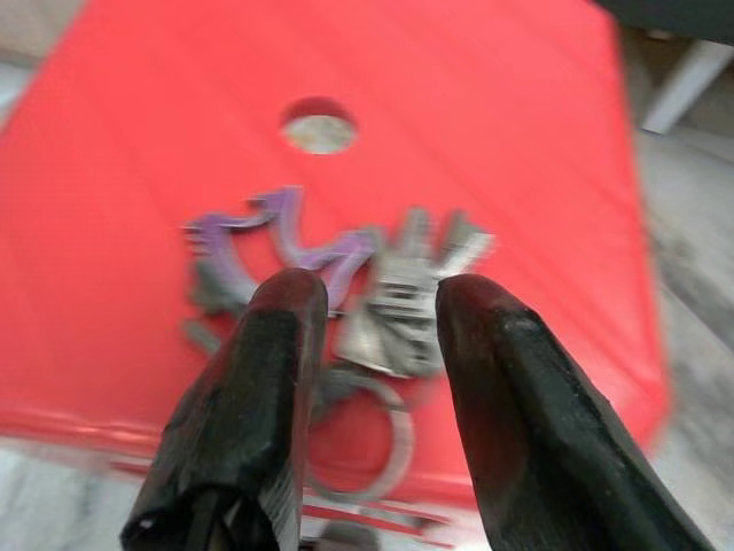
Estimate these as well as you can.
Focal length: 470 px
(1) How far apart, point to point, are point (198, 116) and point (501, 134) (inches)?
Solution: 4.5 inches
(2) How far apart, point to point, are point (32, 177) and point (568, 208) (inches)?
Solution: 7.4 inches
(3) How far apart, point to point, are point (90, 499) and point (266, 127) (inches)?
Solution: 20.8 inches
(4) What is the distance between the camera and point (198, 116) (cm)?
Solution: 17.6 centimeters
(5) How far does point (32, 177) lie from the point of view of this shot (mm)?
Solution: 163 millimeters
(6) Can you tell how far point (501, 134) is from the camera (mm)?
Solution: 174 millimeters
